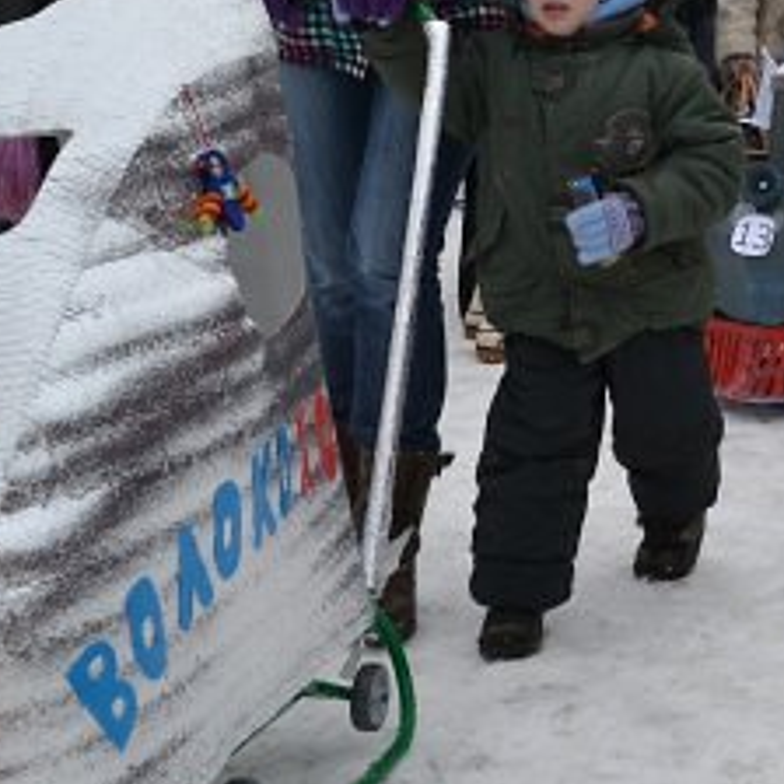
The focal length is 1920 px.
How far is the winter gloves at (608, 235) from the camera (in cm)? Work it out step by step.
Edge pixels: (565, 229), (643, 229)
Physical size ≈ 11.8 cm
Size in pixels = 643 - 565 = 78 px
Distance from the camera = focal length · physical size / size in pixels = 1920 · 11.8 / 78 = 290.5 cm
